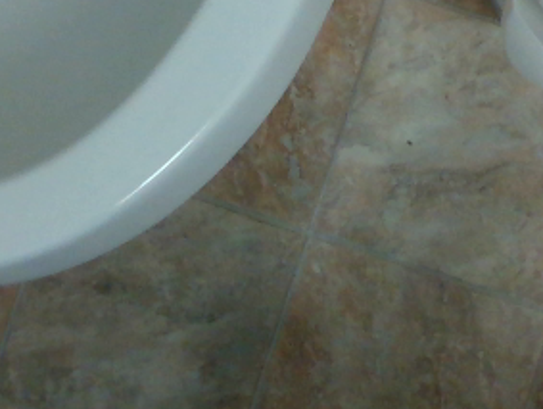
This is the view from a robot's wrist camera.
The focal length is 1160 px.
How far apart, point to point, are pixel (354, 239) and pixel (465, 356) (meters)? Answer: 0.117 meters
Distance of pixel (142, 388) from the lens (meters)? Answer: 0.875 meters
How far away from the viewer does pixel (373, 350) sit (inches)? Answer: 34.3 inches
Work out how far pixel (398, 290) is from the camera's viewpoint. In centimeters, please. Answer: 86.7 centimeters
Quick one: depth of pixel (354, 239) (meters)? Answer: 0.865 meters
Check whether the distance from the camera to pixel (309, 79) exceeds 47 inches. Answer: no
